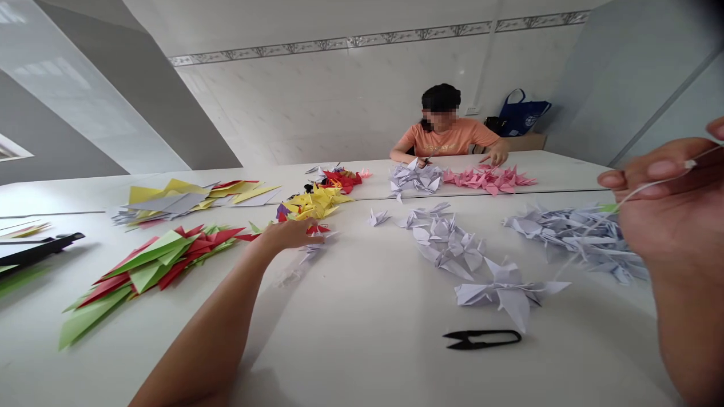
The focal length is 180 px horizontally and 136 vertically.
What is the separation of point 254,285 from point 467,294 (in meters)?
0.33

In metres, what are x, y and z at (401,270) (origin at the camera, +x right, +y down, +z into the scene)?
(0.080, 0.179, 0.360)

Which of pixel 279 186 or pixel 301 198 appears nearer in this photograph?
pixel 301 198

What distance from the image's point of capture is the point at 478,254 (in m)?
0.36

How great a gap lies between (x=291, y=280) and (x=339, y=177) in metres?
0.52

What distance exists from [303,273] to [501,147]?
1.06 meters

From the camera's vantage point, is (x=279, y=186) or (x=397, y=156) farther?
(x=397, y=156)

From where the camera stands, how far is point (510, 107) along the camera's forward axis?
1543 millimetres

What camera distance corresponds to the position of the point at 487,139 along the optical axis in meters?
1.01

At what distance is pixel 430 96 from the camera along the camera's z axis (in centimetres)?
92.7

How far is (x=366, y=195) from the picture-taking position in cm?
69.8

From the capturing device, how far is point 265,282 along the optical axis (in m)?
0.39

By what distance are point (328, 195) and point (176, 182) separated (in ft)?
2.55

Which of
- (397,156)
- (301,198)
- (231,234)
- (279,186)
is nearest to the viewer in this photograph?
(231,234)

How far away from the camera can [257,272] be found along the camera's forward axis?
0.27m

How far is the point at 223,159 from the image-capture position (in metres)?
1.77

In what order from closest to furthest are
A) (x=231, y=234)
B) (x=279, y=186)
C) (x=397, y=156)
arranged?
1. (x=231, y=234)
2. (x=279, y=186)
3. (x=397, y=156)

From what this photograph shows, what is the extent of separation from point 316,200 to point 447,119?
901mm

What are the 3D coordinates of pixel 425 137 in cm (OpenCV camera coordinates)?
(41.1, -56.4, 113.6)

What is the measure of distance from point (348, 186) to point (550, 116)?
79.67 inches

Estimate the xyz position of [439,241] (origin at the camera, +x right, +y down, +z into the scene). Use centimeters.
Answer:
(18.4, 12.1, 41.7)

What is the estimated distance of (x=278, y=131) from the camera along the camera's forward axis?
2064mm
